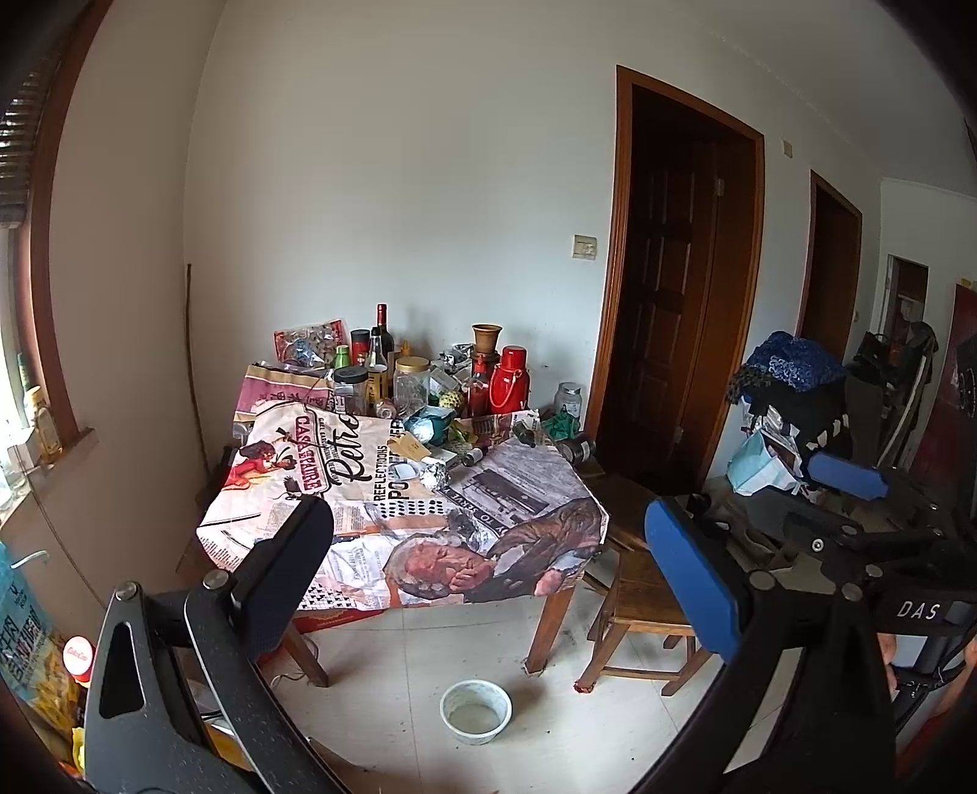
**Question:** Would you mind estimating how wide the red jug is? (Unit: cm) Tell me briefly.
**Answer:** I'd estimate 10.3 centimeters.

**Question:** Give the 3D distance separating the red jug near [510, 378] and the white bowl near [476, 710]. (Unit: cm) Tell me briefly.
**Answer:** It's about 97.6 centimeters.

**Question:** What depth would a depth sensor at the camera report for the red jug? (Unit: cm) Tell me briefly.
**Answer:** Maybe 96.6 centimeters.

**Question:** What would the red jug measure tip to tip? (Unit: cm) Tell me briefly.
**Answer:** around 17.3 centimeters

